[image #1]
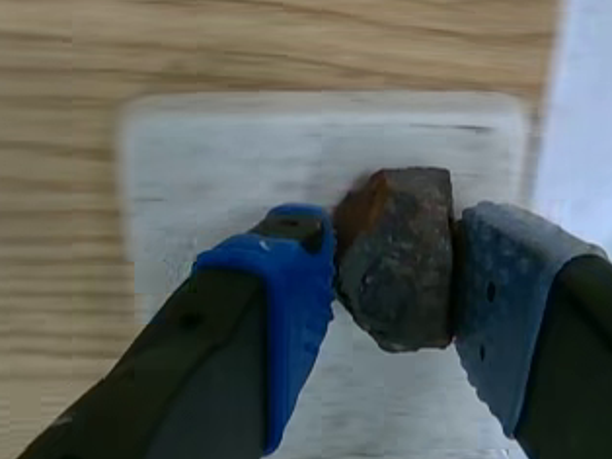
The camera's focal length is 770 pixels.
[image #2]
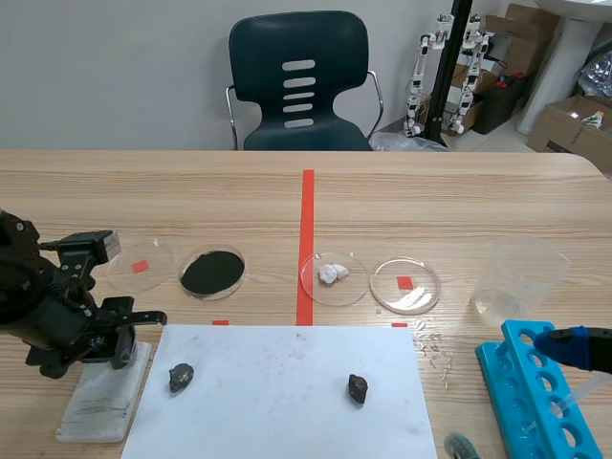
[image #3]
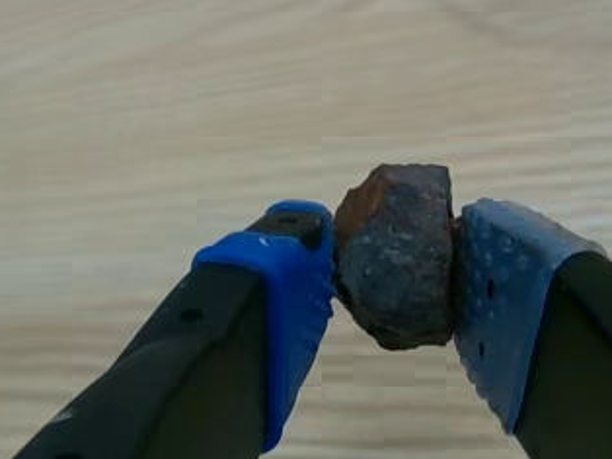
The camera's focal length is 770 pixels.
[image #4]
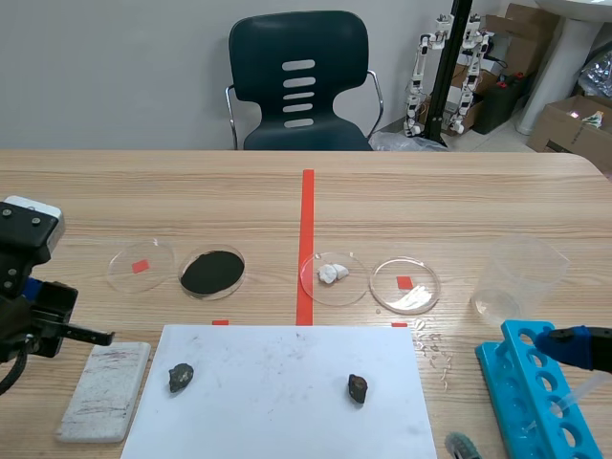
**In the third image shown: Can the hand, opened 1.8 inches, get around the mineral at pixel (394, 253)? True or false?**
true

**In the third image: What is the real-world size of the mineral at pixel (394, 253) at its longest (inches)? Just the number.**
1.3

